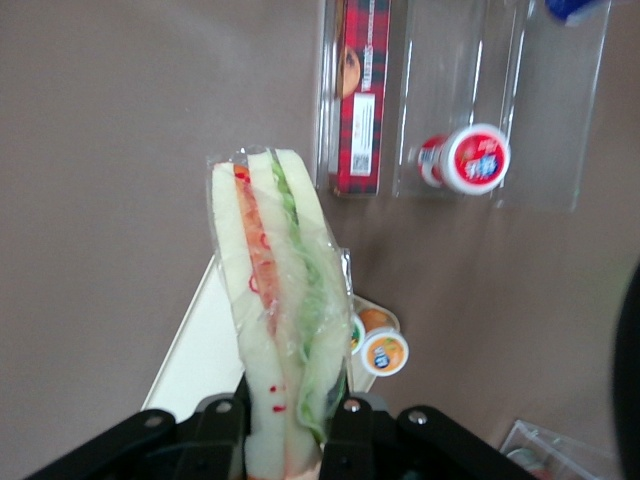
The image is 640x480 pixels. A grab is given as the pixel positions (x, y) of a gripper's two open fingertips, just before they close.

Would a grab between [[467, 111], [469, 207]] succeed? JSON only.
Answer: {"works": true}

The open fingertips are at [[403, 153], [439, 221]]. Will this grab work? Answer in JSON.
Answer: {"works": false, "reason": "slips"}

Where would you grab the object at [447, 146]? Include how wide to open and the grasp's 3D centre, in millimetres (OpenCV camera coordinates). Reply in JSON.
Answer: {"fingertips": [[461, 203], [463, 117]], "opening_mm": 75, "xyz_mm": [123, -71, 342]}

